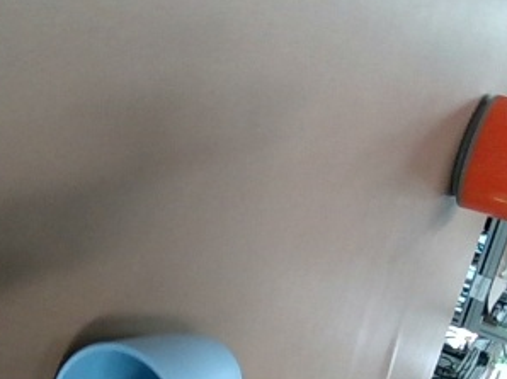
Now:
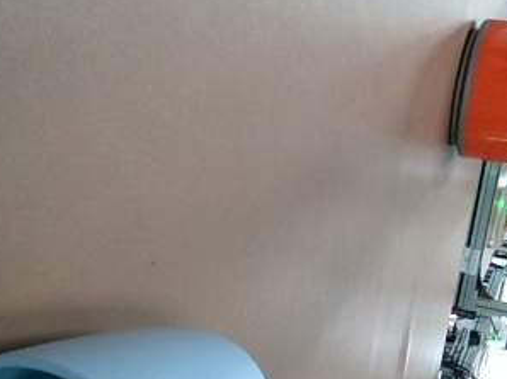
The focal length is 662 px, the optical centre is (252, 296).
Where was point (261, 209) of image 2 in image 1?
[263, 258]
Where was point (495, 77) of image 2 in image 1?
[494, 146]
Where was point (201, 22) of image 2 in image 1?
[236, 157]
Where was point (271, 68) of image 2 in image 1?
[281, 172]
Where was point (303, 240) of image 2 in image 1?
[295, 276]
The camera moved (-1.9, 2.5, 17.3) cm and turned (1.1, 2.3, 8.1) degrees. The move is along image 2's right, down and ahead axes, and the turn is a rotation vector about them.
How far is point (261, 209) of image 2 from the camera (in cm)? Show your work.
In image 1: (263, 258)
Lens distortion: small
Corrected for the turn = (263, 258) rotated by (-1.1, -2.3, -8.1) degrees = (232, 271)
Disparity in y = 271 - 209 = 62 px
Pixels from centre = 271 - 296 = -25 px
Depth = (focal length * move down - pixels from centre * move ahead) / disparity = (662 * 2.5 - (-25) * 17.3) / 62 = (1655 - (-432.5)) / 62 = 2087.5 / 62 = 33.7 cm
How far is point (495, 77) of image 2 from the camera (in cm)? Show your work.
In image 1: (494, 146)
Lens distortion: small
Corrected for the turn = (494, 146) rotated by (-1.1, -2.3, -8.1) degrees = (441, 131)
Disparity in x = 441 - 495 = -54 px
Pixels from centre = 441 - 252 = 189 px
Depth = (focal length * move right - pixels from centre * move ahead) / disparity = (662 * (-1.9) - 189 * 17.3) / (-54) = (-1257.8 - 3269.7) / (-54) = -4527.5 / (-54) = 83.8 cm
